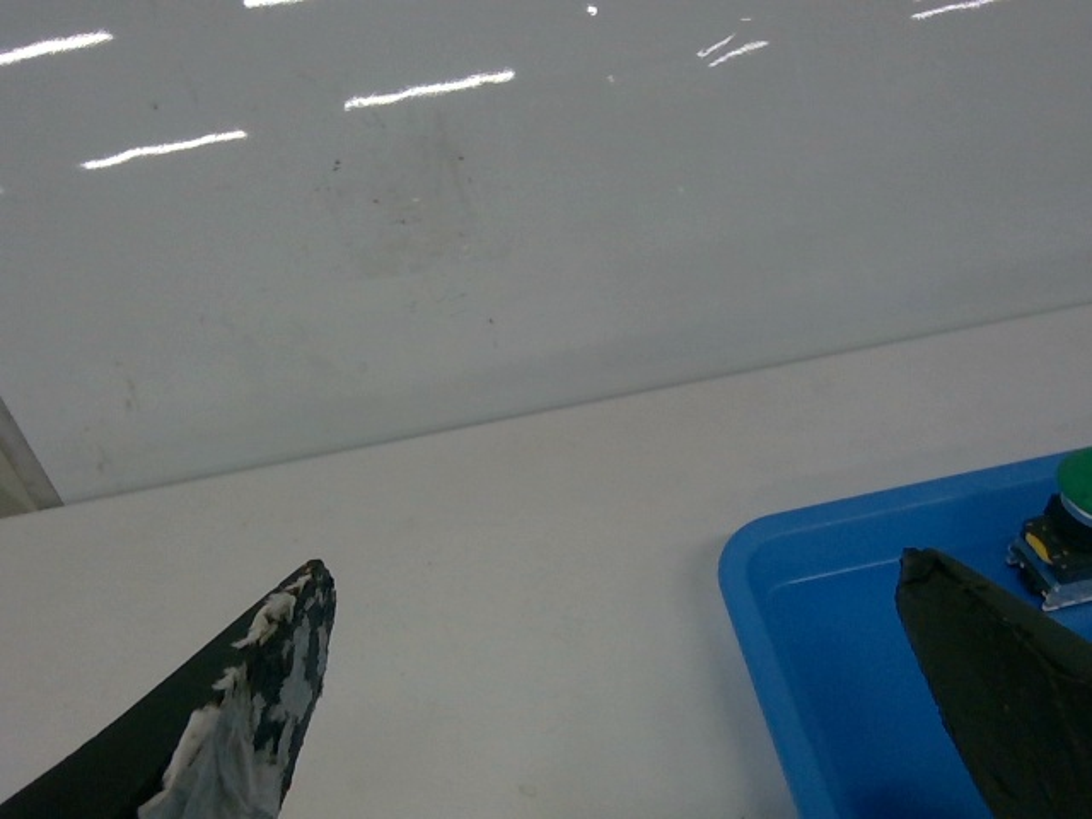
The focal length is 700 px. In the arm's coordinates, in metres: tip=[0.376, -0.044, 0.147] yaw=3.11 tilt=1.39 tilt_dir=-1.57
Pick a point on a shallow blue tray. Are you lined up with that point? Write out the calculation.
Shallow blue tray: at (809, 575)
Going straight down, the gripper lands: below the picture
Error right in the picture ≈ 0.078 m
Error up in the picture ≈ 0.150 m
Picture right, in the arm's axes = (cos(yaw), sin(yaw)) = (cos(3.11), sin(3.11)) = (-1.000, 0.032)
Picture up, in the arm's axes = (-sin(yaw), cos(yaw)) = (-0.032, -1.000)
Move = error right * picture right + error up * picture up = 0.078 * (-1.000, 0.032) + 0.150 * (-0.032, -1.000) = (-0.083, -0.148) m
Target = tip + move = (0.376, -0.044) + (-0.083, -0.148) = (0.293, -0.192) m
Length of the move = sqrt((-0.083)^2 + (-0.148)^2) = 0.170 m
Lined up (within 0.02 m)? 0.170 >= 0.02, so no
